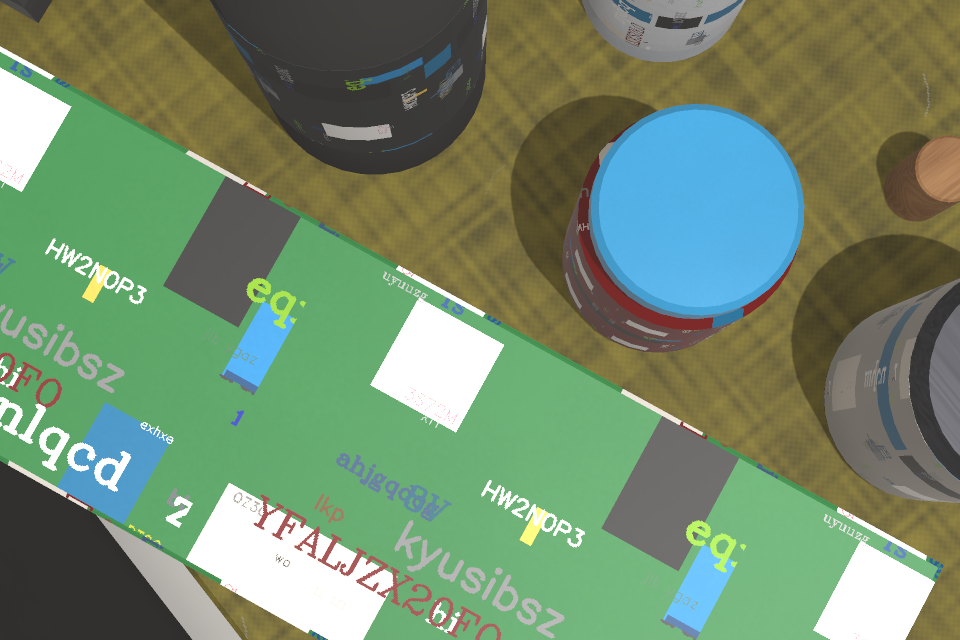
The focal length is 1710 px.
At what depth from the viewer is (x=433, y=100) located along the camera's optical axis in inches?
19.58

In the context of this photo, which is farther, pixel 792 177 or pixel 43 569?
pixel 43 569

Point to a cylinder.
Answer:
(925, 180)

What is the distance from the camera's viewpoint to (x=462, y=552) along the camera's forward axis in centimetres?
25.2

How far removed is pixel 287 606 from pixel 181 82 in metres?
0.361

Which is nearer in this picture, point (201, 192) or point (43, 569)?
point (201, 192)

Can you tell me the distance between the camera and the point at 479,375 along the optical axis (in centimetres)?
25.4

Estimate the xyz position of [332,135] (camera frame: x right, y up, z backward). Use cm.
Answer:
(-4.5, 5.6, -51.7)

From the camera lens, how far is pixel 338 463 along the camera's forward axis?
0.830 feet

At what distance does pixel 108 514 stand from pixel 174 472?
1.1 cm

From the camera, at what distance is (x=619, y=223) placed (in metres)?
0.462

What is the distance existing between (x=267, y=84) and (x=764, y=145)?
5.52 inches

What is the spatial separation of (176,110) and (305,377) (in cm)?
34.6

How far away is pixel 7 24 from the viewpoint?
584 mm

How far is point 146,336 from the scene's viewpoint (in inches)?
10.02

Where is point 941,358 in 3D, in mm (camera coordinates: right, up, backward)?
(122, -10, -452)

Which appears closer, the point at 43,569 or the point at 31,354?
the point at 31,354

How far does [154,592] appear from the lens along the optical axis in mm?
1379
